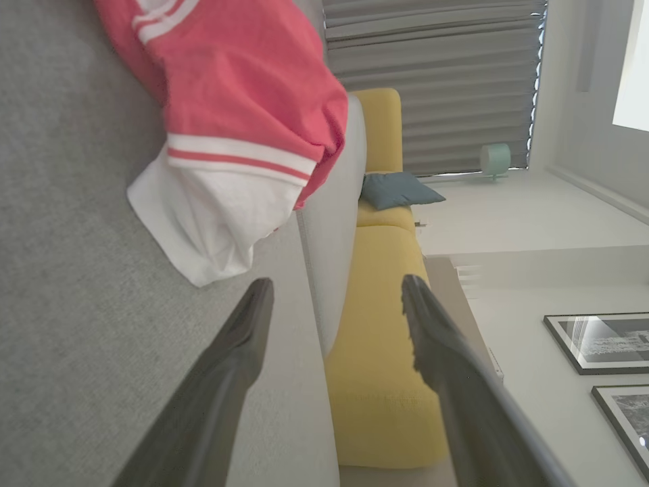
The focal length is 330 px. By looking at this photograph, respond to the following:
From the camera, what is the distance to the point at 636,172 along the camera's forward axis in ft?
7.72

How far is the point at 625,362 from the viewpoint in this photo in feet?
4.58

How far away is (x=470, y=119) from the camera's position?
349.8 centimetres

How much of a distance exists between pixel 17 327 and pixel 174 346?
0.260 feet

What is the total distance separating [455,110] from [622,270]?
2.26 metres

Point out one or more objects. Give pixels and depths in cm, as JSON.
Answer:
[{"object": "blue pillow", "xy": [401, 189], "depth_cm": 200.8}]

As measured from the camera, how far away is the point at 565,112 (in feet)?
10.76

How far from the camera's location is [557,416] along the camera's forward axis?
1240 mm

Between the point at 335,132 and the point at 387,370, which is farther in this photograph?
the point at 387,370

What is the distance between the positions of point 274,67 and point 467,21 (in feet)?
12.54

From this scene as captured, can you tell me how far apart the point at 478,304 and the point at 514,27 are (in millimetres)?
2840

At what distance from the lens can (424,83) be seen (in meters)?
3.41

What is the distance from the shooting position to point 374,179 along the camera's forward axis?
209.7 centimetres

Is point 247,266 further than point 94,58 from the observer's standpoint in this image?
Yes

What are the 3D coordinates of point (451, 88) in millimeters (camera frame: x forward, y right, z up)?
(3394, 1312, 1600)

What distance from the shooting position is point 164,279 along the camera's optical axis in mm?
179

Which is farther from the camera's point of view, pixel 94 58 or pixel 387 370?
pixel 387 370

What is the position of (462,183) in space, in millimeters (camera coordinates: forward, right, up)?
(3430, 1440, 627)
